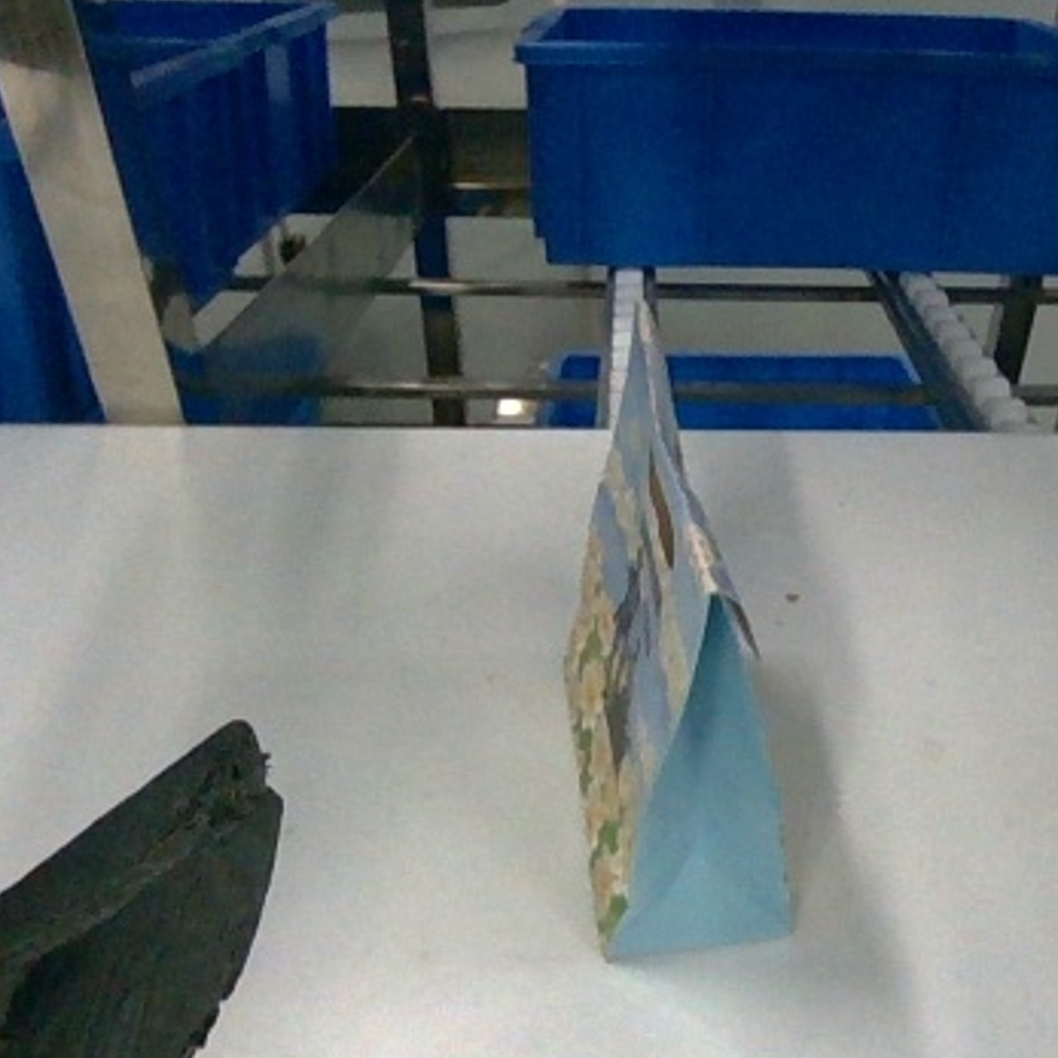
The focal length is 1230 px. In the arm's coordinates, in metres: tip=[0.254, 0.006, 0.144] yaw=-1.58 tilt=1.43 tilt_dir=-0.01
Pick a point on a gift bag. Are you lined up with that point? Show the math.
Gift bag: at (681, 794)
Spot straight below the gripper: below the image
Offset right in the image: about -0.008 m
Offset up in the image: about 0.132 m
Image right, in the arm's axes = (cos(yaw), sin(yaw)) = (cos(-1.58), sin(-1.58)) = (-0.009, -1.000)
Image up, in the arm's axes = (-sin(yaw), cos(yaw)) = (1.000, -0.009)
Move = offset right * image right + offset up * image up = -0.008 * (-0.009, -1.000) + 0.132 * (1.000, -0.009) = (0.132, 0.007) m
Goal = tip + move = (0.254, 0.006) + (0.132, 0.007) = (0.386, 0.013) m
Distance to move = sqrt(0.132^2 + 0.007^2) = 0.132 m
Lined up (within 0.02 m)? 0.132 >= 0.02, so no
